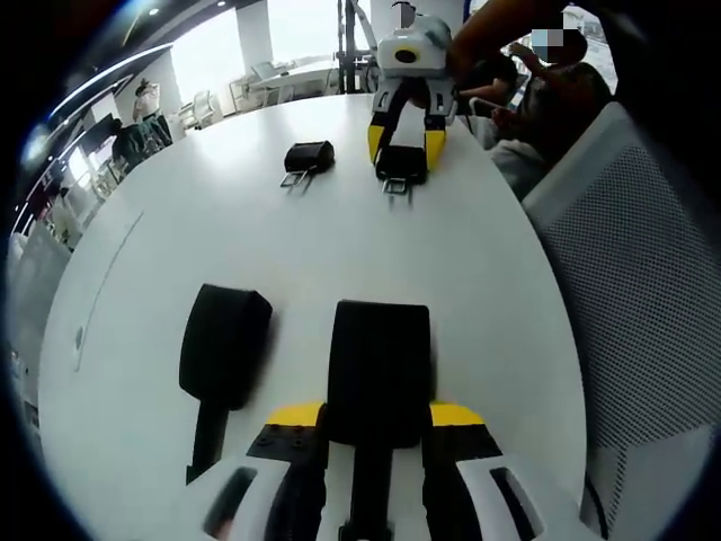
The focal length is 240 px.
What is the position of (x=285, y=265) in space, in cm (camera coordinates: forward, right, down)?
(17.3, -6.5, -1.7)

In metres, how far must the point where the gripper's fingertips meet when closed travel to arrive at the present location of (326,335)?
0.05

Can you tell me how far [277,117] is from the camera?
0.39 meters

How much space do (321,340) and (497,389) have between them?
11.3cm

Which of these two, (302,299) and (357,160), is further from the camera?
(357,160)

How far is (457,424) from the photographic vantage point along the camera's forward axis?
7.7 centimetres

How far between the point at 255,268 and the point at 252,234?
0.04 m

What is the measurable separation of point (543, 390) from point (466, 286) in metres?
0.09

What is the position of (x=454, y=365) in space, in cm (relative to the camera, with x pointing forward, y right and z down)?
(13.1, 5.0, 4.6)

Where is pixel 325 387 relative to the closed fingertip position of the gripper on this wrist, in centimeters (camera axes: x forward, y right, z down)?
(1.2, -3.0, -0.1)

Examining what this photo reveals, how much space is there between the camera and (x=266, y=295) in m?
0.16

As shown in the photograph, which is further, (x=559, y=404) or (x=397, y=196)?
(x=397, y=196)

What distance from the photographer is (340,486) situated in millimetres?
96

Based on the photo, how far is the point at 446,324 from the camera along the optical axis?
0.477 ft

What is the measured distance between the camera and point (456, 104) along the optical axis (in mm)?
202

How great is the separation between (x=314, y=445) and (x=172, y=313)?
0.581 feet

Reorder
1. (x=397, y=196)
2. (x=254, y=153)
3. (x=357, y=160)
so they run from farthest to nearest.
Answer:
1. (x=254, y=153)
2. (x=357, y=160)
3. (x=397, y=196)

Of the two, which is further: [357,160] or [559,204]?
[357,160]

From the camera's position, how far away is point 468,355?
134 mm

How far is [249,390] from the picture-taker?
12.5cm

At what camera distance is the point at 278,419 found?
0.08 meters

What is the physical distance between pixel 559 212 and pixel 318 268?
237 millimetres

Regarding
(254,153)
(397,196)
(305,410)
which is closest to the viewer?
(305,410)

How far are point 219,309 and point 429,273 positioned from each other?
0.464 feet

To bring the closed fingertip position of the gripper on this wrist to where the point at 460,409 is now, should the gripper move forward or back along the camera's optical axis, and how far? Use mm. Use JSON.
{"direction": "back", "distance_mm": 28}

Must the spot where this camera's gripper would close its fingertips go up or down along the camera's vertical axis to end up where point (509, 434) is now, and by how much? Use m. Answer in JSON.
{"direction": "down", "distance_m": 0.029}

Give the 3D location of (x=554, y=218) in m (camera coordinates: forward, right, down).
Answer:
(0.184, 0.188, -0.071)
